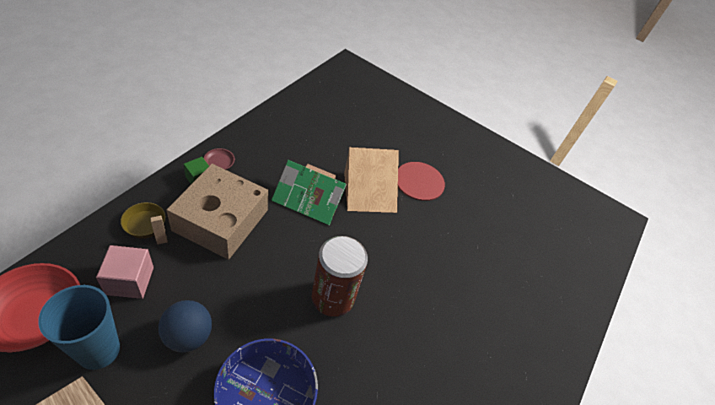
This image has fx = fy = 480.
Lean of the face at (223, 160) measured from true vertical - 90°
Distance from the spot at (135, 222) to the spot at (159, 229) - 2.7 inches
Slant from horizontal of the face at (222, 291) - 0°
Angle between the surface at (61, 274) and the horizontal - 56°
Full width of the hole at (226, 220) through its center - 1.2 inches
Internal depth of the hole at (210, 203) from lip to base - 0.9 inches
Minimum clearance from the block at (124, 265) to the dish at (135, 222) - 1.7 inches
